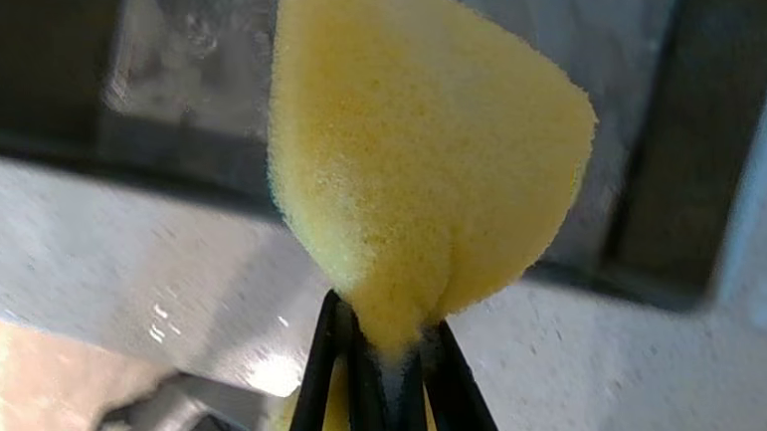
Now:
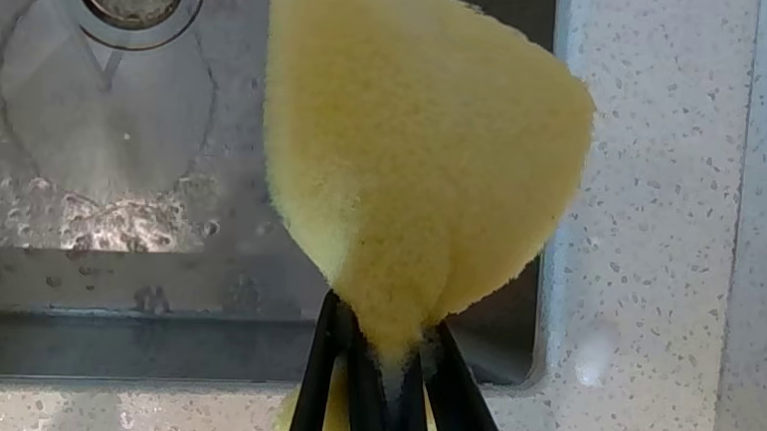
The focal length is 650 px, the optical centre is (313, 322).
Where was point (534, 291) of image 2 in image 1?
[722, 222]
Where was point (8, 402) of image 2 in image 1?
[232, 227]
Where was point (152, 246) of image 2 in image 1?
hidden
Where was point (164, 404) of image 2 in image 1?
hidden
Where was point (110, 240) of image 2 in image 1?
hidden
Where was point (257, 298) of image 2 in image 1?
hidden
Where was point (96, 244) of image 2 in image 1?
hidden
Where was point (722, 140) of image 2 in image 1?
out of view
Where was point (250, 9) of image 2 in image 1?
out of view
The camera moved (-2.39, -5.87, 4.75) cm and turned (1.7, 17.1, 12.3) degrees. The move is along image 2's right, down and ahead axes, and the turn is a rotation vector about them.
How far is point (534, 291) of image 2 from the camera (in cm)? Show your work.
Match in image 1: (722, 222)
Lens distortion: small
Without the rotation = (722, 222) rotated by (-1.7, -17.1, -12.3) degrees = (464, 197)
Parallax in y = 197 - 291 = -94 px
Pixels from centre = 197 - 322 = -125 px
Depth = (focal length * move down - pixels from centre * move ahead) / parallax = (650 * (-5.87) - (-125) * 4.75) / (-94) = (-3815.5 - (-593.75)) / (-94) = -3221.75 / (-94) = 34.3 cm
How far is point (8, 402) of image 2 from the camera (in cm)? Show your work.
Match in image 1: (232, 227)
Lens distortion: small
Without the rotation = (232, 227) rotated by (-1.7, -17.1, -12.3) degrees = (4, 282)
Parallax in y = 282 - 402 = -120 px
Pixels from centre = 282 - 322 = -40 px
Depth = (focal length * move down - pixels from centre * move ahead) / parallax = (650 * (-5.87) - (-40) * 4.75) / (-120) = (-3815.5 - (-190)) / (-120) = -3625.5 / (-120) = 30.2 cm
